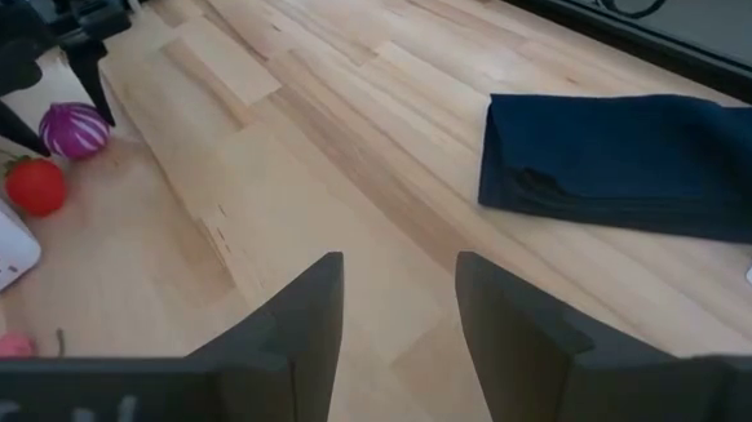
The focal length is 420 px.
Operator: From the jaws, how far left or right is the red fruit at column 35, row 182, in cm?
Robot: Around 27.9 centimetres left.
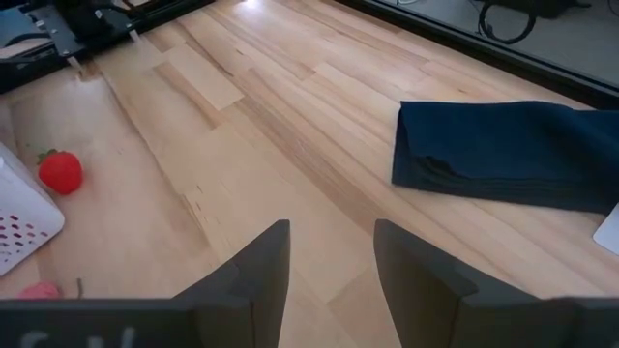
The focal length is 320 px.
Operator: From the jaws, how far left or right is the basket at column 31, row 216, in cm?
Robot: Around 25.9 centimetres left.
